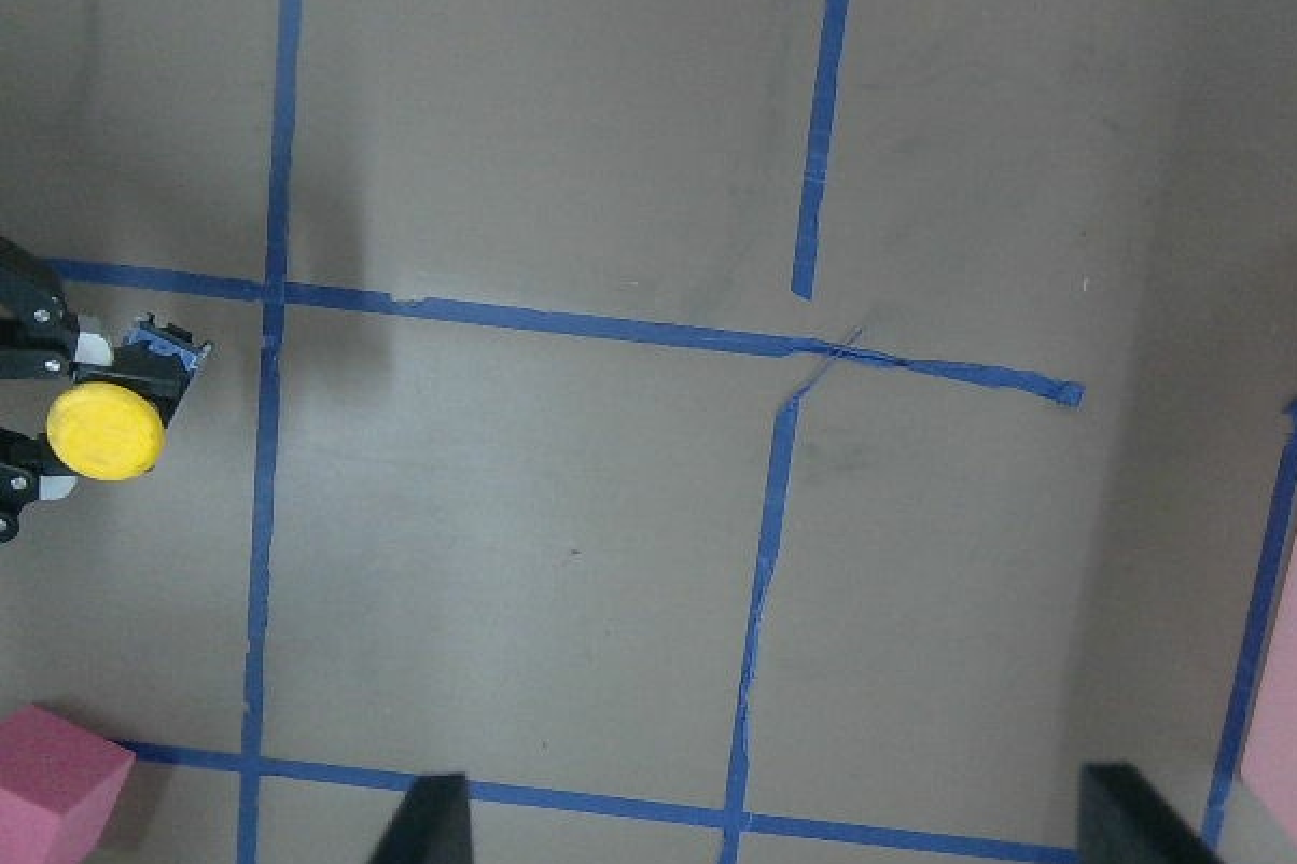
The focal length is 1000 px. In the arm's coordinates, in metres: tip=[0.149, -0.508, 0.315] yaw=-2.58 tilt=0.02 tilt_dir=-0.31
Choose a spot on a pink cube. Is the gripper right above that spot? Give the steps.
Pink cube: pixel (65, 774)
Spot straight below the gripper: (735, 496)
Error right in the picture: about -0.317 m
Error up in the picture: about -0.122 m
Picture right, in the arm's axes = (cos(yaw), sin(yaw)) = (cos(-2.58), sin(-2.58)) = (-0.846, -0.533)
Picture up, in the arm's axes = (-sin(yaw), cos(yaw)) = (0.533, -0.846)
Move = error right * picture right + error up * picture up = -0.317 * (-0.846, -0.533) + (-0.122) * (0.533, -0.846) = (0.203, 0.272) m
New position = tip + move = (0.149, -0.508) + (0.203, 0.272) = (0.352, -0.236) m
Distance to move = sqrt(0.203^2 + 0.272^2) = 0.339 m
Lined up (within 0.02 m)? 0.339 >= 0.02, so no
